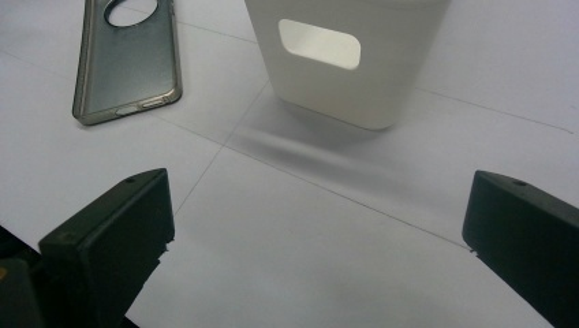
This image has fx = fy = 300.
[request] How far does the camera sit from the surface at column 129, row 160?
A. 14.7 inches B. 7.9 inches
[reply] B
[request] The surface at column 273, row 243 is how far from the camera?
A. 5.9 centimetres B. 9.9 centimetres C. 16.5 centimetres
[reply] C
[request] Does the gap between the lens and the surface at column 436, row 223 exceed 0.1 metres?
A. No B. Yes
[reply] B
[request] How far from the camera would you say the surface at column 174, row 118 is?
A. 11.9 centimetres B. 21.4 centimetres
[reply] B
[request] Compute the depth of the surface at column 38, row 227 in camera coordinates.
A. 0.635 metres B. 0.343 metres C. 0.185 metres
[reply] C
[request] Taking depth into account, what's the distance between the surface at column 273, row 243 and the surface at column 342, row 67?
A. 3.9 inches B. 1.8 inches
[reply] A
